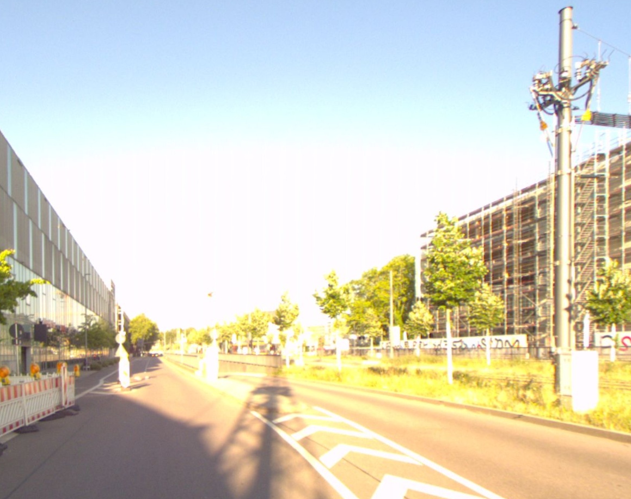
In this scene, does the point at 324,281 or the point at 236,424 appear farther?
the point at 324,281

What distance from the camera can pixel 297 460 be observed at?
7.24 meters

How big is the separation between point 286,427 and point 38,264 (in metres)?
39.1

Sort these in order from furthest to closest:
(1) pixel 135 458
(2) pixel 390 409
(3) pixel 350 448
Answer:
(2) pixel 390 409, (3) pixel 350 448, (1) pixel 135 458

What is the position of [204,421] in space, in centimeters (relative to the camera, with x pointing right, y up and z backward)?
(-258, -401, -1118)

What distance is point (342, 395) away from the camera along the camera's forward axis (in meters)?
17.6

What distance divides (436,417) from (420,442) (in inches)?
135

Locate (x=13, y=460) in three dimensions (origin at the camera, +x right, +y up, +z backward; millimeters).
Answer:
(-4745, -3239, -6550)

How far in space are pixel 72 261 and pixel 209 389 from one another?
4773 centimetres

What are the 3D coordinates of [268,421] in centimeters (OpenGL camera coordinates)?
(-106, -392, -1118)

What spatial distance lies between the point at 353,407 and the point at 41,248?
39284mm

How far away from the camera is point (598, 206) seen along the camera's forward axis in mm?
63177

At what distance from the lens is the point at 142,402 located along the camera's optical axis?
49.3 ft

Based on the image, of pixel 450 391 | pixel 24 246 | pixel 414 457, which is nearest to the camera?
pixel 414 457

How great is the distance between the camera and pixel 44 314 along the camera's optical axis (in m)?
42.1

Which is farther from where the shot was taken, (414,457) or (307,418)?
(307,418)

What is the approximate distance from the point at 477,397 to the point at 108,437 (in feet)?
33.0

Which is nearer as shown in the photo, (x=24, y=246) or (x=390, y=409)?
(x=390, y=409)

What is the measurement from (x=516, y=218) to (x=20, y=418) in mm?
80755

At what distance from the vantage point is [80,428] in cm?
969

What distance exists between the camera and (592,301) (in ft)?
108

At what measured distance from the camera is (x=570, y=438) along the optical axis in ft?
30.9

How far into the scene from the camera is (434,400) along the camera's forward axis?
15.2m
